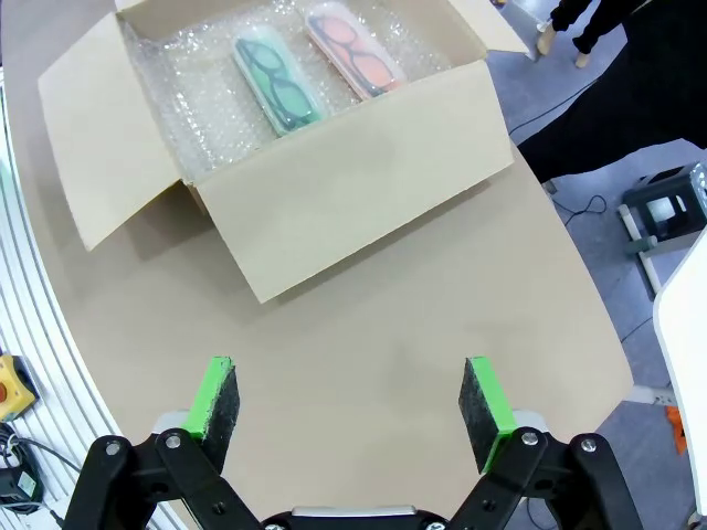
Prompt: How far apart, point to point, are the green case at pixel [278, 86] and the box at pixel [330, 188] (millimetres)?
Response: 163 mm

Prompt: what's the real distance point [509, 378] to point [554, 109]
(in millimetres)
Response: 1726 mm

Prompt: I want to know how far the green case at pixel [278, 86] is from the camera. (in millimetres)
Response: 423 mm

